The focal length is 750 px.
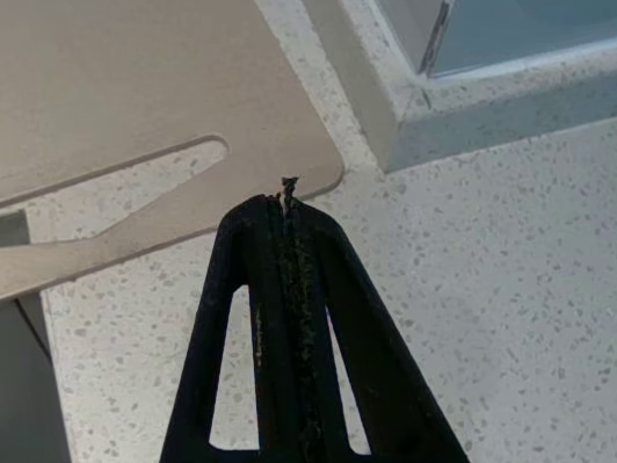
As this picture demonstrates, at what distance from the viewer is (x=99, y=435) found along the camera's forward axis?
0.948ft

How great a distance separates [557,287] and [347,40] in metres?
0.145

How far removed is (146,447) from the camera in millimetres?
289

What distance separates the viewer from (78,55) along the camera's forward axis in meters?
0.375

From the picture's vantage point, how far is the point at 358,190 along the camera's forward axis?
35.6cm

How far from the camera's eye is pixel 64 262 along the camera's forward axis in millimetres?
320

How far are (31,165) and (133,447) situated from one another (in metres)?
0.144

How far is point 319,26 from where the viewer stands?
1.260ft

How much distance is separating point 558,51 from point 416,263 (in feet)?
0.379

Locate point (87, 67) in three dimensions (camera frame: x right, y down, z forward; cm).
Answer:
(-11.3, -8.3, 37.1)

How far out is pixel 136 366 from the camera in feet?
1.000

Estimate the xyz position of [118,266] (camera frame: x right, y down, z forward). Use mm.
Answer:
(-85, 15, 326)

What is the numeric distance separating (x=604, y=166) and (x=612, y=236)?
3.8 cm

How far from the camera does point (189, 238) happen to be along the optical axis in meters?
0.336

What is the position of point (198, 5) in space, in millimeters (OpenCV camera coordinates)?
(-59, -119, 393)

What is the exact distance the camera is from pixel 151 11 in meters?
0.390

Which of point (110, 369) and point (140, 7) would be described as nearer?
point (110, 369)

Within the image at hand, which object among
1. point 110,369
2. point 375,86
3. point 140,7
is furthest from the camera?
point 140,7

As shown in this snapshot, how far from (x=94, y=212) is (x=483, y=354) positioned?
0.596ft

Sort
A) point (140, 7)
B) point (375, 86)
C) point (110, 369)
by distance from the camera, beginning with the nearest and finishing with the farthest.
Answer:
point (110, 369) → point (375, 86) → point (140, 7)

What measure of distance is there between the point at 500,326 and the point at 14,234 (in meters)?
0.218

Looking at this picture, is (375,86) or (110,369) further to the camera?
(375,86)
